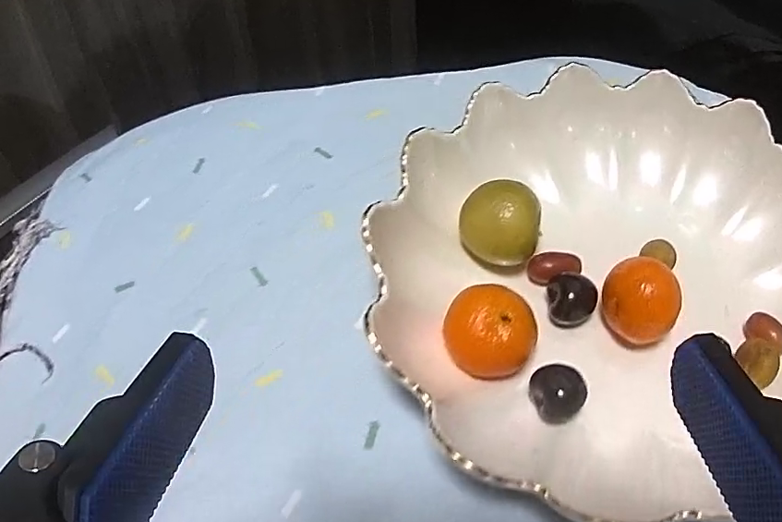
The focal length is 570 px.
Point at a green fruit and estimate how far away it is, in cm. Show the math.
Location: (497, 218)
Edges: (496, 265), (502, 179)
Size in pixels = √((502 - 496)² + (265 - 179)²) = 86 px
Actual size ≈ 4.7 cm
Distance = focal length × actual size / size in pixels = 570 × 4.7 / 86 = 31.2 cm
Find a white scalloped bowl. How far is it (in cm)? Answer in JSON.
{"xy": [620, 168], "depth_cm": 35.9}
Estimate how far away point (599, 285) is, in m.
0.313
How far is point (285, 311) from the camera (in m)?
0.311
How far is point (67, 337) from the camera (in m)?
0.285
